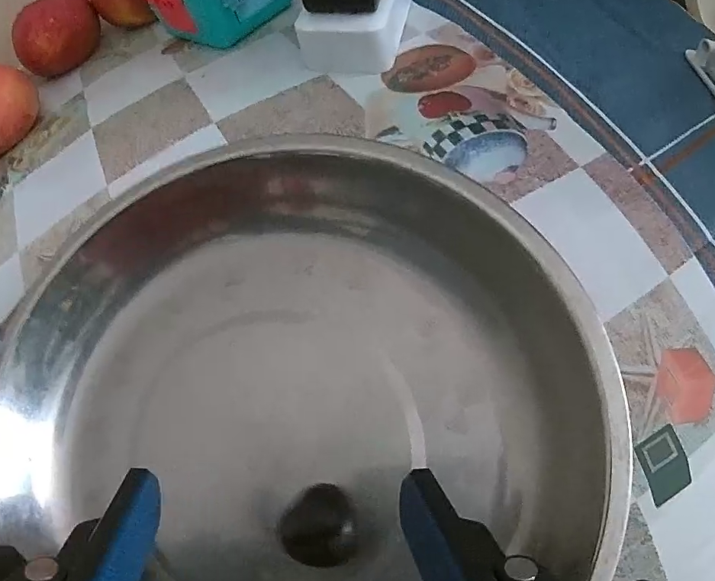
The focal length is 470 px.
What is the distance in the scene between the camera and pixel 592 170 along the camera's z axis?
0.193 metres

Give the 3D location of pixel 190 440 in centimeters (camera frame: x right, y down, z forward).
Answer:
(-6.3, 5.7, 16.3)

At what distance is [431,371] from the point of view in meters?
0.164

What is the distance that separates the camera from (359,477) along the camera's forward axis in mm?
151

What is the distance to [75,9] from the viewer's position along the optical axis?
266mm

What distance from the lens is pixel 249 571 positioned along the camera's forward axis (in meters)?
0.140

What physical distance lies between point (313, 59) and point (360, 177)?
10.7cm

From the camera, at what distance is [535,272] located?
14.6 centimetres

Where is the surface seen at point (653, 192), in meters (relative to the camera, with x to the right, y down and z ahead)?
(0.140, -0.050, 0.185)

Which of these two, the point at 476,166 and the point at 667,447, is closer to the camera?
the point at 667,447

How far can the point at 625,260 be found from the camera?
17.2 cm

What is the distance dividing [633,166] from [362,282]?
145 millimetres

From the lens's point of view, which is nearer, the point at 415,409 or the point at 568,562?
the point at 568,562

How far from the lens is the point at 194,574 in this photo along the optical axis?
0.460 ft

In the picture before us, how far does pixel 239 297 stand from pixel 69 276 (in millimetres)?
74

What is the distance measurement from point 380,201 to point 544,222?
69 mm

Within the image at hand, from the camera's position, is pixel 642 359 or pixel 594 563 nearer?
pixel 594 563
